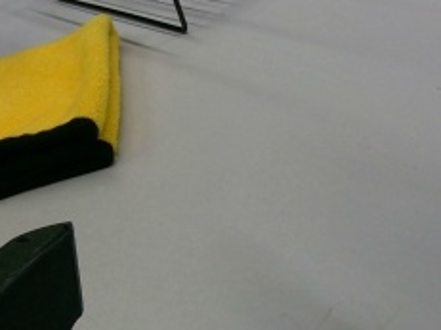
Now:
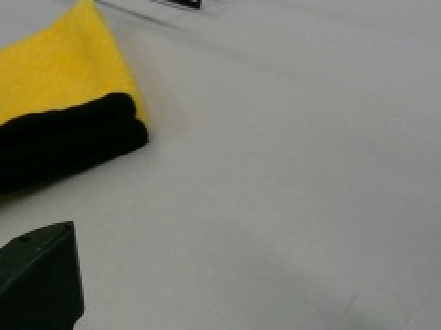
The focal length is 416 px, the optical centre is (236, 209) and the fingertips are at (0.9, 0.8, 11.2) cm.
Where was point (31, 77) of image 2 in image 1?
[34, 82]
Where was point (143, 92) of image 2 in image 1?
[126, 112]
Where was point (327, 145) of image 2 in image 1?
[304, 163]
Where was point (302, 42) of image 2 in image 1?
[282, 66]
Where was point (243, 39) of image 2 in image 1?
[226, 62]
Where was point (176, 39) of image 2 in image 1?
[161, 62]
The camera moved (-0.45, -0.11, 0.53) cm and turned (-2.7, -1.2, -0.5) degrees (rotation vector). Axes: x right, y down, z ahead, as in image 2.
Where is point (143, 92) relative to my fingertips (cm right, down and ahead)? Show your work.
Match in image 1: (126, 112)
Lens distortion: small
Corrected for the turn = (126, 112) rotated by (2.7, 1.2, 0.5) degrees = (135, 91)
Shift in x = 135 − 143 = -8 px, too small to triangulate
Estimated depth ≈ 25.6 cm
Right of the camera = (x − centre x) × depth / focal length = (143 − 236) × 25.6 / 416 = -5.7 cm
Down from the camera = (y − centre y) × depth / focal length = (92 − 209) × 25.6 / 416 = -7.2 cm
Offset = (right, down, depth) − fingertips = (-5.7, -7.2, 25.6) − (0.9, 0.8, 11.2) = (-6.6, -8.0, 14.4) cm
Between the fingers? no
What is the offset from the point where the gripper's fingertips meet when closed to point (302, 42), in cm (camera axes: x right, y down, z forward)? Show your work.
Match in image 1: (282, 66)
Lens distortion: small
Corrected for the turn = (282, 66) rotated by (2.7, 1.2, 0.5) degrees = (293, 44)
Shift in x = 293 − 302 = -9 px, too small to triangulate
Estimated depth ≈ 25.3 cm
Right of the camera = (x − centre x) × depth / focal length = (302 − 236) × 25.3 / 416 = 4.0 cm
Down from the camera = (y − centre y) × depth / focal length = (42 − 209) × 25.3 / 416 = -10.2 cm
Offset = (right, down, depth) − fingertips = (4.0, -10.2, 25.3) − (0.9, 0.8, 11.2) = (3.1, -11.0, 14.1) cm
Between the fingers? no
